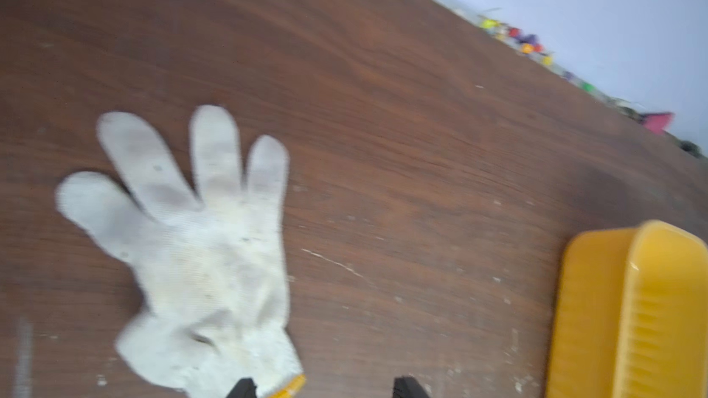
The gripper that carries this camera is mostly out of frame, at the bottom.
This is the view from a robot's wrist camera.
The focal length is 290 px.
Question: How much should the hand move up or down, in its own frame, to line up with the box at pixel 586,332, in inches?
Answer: 4.9 in down

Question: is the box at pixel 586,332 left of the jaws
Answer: no

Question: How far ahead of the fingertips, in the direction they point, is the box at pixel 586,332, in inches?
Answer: 5.8 in

